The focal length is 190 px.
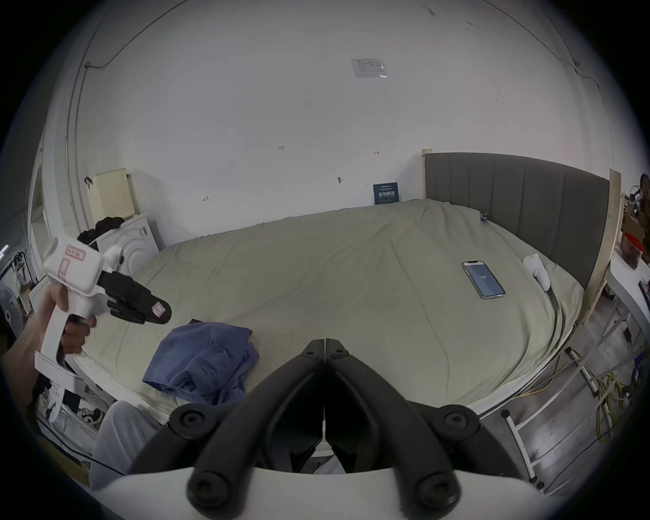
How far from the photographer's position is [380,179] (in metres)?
1.206

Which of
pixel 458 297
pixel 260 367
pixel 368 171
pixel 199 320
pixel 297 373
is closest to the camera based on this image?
pixel 297 373

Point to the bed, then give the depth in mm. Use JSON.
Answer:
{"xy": [351, 281], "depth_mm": 475}

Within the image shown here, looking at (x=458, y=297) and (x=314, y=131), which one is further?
(x=314, y=131)

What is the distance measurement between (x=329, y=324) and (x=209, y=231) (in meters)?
1.393

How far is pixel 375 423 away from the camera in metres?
0.046

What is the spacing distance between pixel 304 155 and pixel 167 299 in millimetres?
1106

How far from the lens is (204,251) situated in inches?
35.24

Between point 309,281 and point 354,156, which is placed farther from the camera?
point 354,156

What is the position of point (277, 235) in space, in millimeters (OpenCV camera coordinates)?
(-227, -117, 890)

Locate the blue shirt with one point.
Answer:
[202, 359]

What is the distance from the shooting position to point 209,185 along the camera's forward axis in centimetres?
118.4

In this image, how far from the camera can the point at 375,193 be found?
125.0cm

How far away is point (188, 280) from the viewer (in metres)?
0.618

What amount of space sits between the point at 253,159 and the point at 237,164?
0.121 metres

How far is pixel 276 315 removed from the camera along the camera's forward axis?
0.404 metres

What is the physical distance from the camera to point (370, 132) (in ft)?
3.477

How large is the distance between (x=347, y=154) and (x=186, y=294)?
1.178 metres

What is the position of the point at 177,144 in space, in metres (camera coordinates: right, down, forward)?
(-1.132, -0.890, 1.011)
